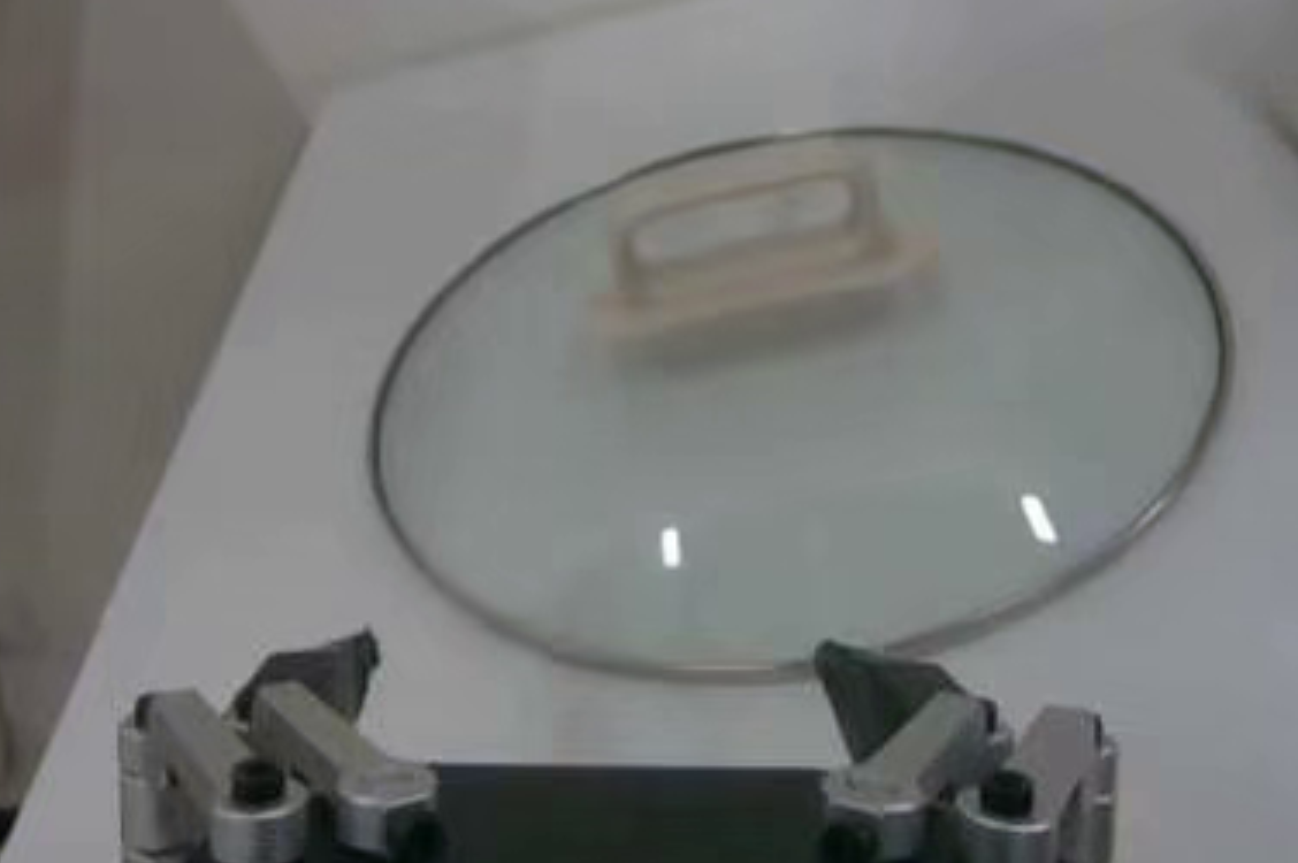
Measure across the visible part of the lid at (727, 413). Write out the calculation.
Actual span ≈ 27.3 cm
Endpoints: (374, 482), (1225, 316)
Span in the image = √((1225 − 374)² + (482 − 316)²) = 867 px
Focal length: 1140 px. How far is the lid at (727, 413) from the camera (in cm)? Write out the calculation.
Depth = focal length × actual span / span in the image = 1140 × 27.3 / 867 = 35.9 cm
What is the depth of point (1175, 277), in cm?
35.8
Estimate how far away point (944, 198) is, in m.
0.43
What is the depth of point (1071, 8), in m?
0.53
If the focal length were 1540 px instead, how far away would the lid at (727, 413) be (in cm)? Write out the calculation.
Depth = focal length × actual span / span in the image = 1540 × 27.3 / 867 = 48.5 cm
